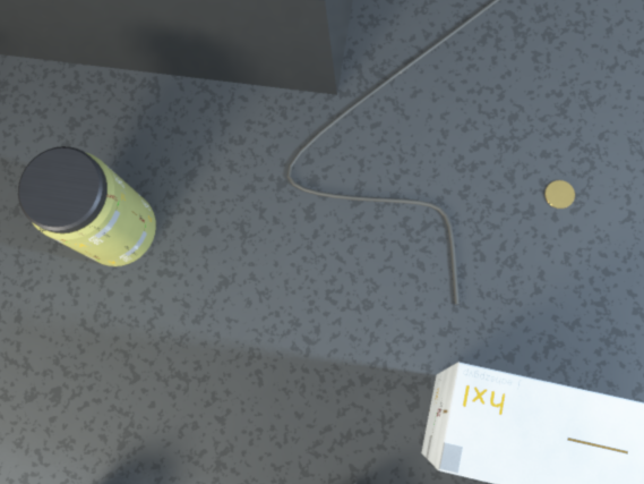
Operator: Quick one: depth of the coin @ 559,194 (m)? Return JSON.
Robot: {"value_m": 0.681}
Operator: How far back from the lens is the box @ 566,443 (m)? Return JSON.
Robot: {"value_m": 0.464}
Operator: How far do you reckon the coin @ 559,194 is from the point at 580,213 (m)? Return JSON.
Robot: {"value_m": 0.023}
Operator: Compute the depth of the point at 527,432 in camera coordinates. I need it in m. Return JSON.
Robot: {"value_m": 0.467}
Operator: How far into the scene is the point at 73,230, counting from the camera (m)? Return JSON.
Robot: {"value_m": 0.571}
Operator: What is the distance between the camera and the point at 180,461 (m)? Return JSON.
Robot: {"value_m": 0.659}
Operator: Looking at this photo, what's the depth of the point at 447,14 (m)? Return JSON.
Robot: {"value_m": 0.723}
Operator: I want to know how far the point at 117,255 is from the camera. I need it in m. Return JSON.
Robot: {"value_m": 0.656}
